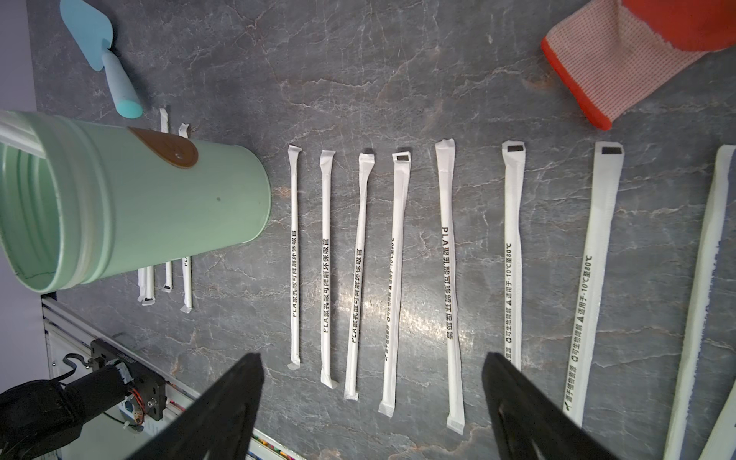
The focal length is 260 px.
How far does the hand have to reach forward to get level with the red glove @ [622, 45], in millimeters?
126 mm.
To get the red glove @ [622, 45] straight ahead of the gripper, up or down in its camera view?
Needs to go up.
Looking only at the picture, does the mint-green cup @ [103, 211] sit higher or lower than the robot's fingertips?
The mint-green cup @ [103, 211] is higher in the picture.
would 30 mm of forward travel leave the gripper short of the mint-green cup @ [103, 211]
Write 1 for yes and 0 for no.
1
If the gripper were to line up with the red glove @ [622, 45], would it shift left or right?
Should be right.
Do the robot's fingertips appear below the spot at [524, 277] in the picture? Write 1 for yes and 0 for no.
1.
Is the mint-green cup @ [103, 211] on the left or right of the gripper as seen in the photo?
From what I can see, left.
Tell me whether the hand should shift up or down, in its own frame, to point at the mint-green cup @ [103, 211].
Move the gripper up.
